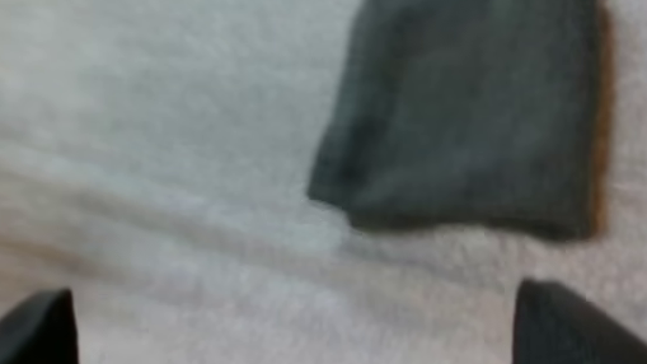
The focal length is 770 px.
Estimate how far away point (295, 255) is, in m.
0.463
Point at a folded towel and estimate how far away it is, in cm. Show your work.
Location: (469, 99)
Edge pixels: (341, 80), (600, 96)
Apparent span = sqrt((600 - 341)^2 + (96 - 80)^2) = 259 px
Real span ≈ 14.9 cm
Depth = focal length * real span / apparent span = 770 * 14.9 / 259 = 44.3 cm
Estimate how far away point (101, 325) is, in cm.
51.2
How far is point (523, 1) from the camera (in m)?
0.450
